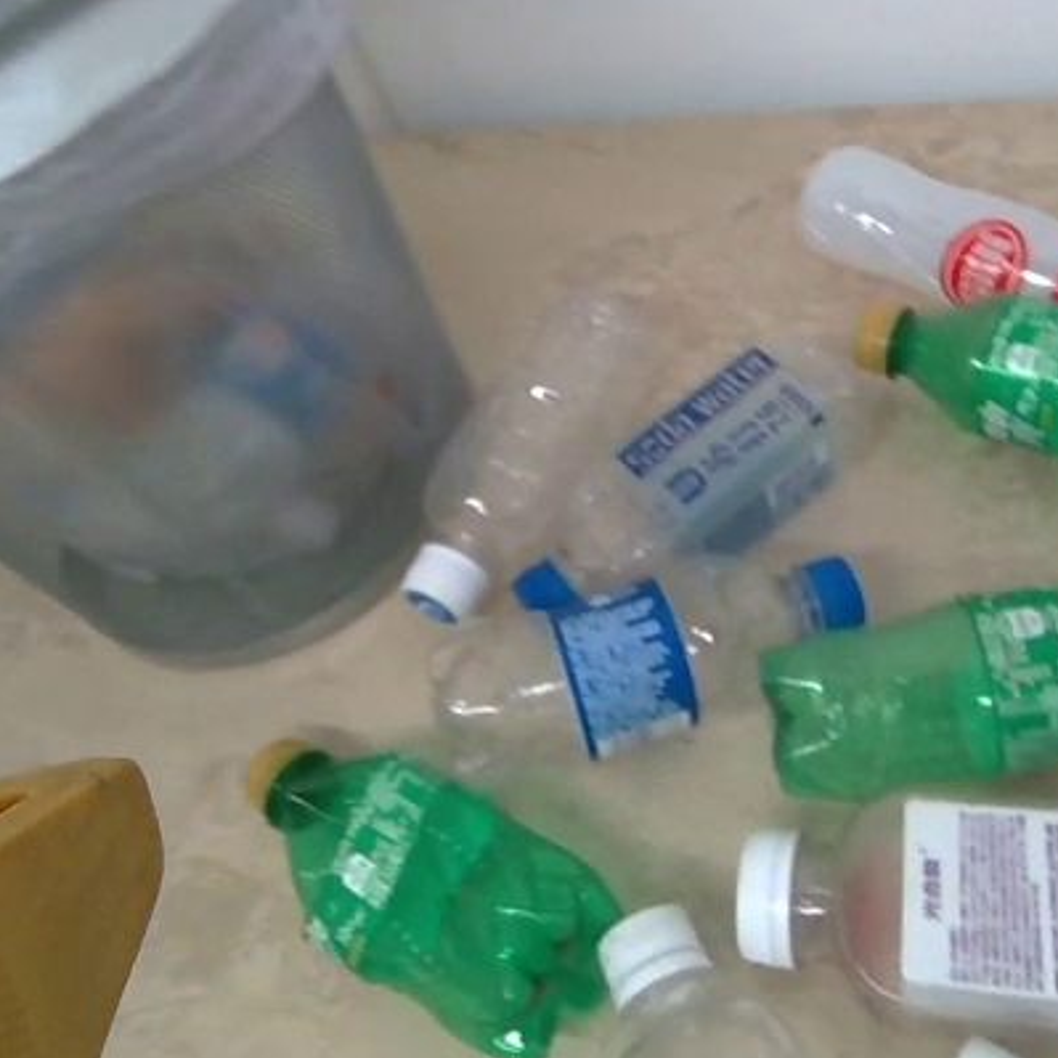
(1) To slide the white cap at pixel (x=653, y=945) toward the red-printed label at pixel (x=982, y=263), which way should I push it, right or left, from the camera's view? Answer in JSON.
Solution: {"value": "right"}
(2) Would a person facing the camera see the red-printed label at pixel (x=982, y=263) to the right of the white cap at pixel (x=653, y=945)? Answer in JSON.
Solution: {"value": "no"}
